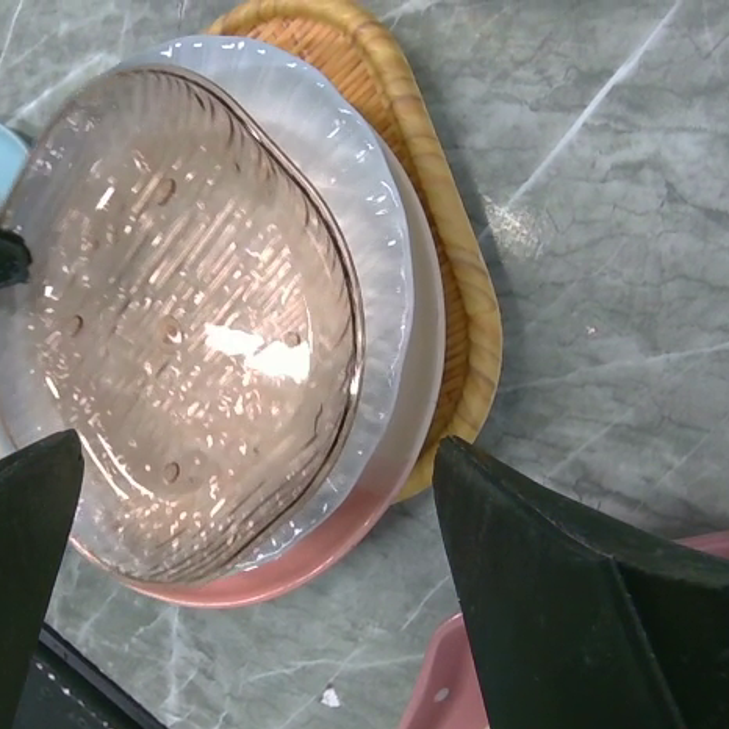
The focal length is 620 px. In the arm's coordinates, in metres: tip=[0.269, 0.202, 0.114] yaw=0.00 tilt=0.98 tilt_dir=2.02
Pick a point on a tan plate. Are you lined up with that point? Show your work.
Tan plate: pixel (330, 32)
Spot straight below the gripper: (314, 434)
Error right in the picture ≈ -0.020 m (measured parallel to the ground, though from here the point appears right of the landing spot)
Error up in the picture ≈ 0.139 m
Picture right, in the arm's axes = (cos(yaw), sin(yaw)) = (cos(0.00), sin(0.00)) = (1.000, 0.000)
Picture up, in the arm's axes = (-sin(yaw), cos(yaw)) = (0.000, 1.000)
Move = error right · picture right + error up · picture up = -0.020 · (1.000, 0.000) + 0.139 · (0.000, 1.000) = (-0.020, 0.139) m
New position = tip + move = (0.269, 0.202) + (-0.020, 0.139) = (0.249, 0.341) m
Length of the move = √((-0.020)² + 0.139²) = 0.140 m
Lined up (within 0.02 m)? 0.140 ≥ 0.02, so no
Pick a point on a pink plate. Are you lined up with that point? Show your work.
Pink plate: pixel (445, 712)
Spot straight below the gripper: (314, 434)
Error right in the picture ≈ 0.018 m
Error up in the picture ≈ -0.107 m
Picture right, in the arm's axes = (cos(yaw), sin(yaw)) = (cos(0.00), sin(0.00)) = (1.000, 0.000)
Picture up, in the arm's axes = (-sin(yaw), cos(yaw)) = (0.000, 1.000)
Move = error right · picture right + error up · picture up = 0.018 · (1.000, 0.000) + (-0.107) · (0.000, 1.000) = (0.018, -0.107) m
New position = tip + move = (0.269, 0.202) + (0.018, -0.107) = (0.287, 0.095) m
Length of the move = √(0.018² + (-0.107)²) = 0.109 m
Lined up (within 0.02 m)? 0.109 ≥ 0.02, so no
